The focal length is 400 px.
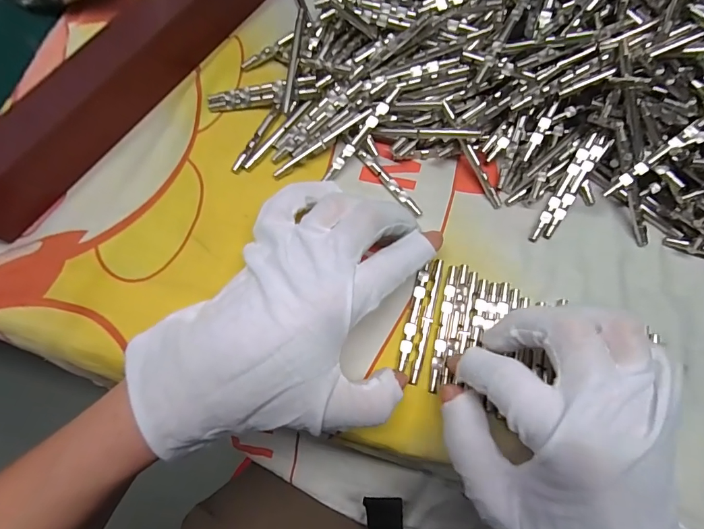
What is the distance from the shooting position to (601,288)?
22.3 centimetres

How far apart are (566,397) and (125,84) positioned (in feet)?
0.875

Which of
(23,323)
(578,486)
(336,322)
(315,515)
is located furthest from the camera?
(315,515)

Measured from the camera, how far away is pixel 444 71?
22.5 cm

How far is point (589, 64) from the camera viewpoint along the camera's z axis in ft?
0.684

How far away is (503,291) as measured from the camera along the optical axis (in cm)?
22.0

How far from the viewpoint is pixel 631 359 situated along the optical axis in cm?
15.4

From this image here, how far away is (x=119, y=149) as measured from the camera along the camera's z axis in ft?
0.779

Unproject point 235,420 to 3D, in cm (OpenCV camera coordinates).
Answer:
(-5.0, 6.7, 17.1)

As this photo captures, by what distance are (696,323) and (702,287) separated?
2.2 cm

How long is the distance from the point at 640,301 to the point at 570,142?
0.097 meters

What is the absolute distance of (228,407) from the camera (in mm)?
169

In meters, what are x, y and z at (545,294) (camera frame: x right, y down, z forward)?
(0.107, 0.017, 0.220)

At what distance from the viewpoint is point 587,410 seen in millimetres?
144

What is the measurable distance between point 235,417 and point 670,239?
25.2 cm

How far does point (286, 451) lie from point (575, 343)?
0.758ft

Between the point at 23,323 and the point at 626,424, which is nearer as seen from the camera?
the point at 626,424

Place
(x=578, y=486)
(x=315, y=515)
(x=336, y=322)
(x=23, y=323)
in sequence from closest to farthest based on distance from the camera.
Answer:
(x=578, y=486) < (x=336, y=322) < (x=23, y=323) < (x=315, y=515)

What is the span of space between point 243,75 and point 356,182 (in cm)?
10.3

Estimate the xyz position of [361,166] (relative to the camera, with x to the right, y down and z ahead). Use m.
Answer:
(0.006, -0.059, 0.242)

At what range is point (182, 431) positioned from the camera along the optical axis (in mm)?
168

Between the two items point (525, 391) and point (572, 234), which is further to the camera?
point (572, 234)

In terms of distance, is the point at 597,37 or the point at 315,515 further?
the point at 315,515
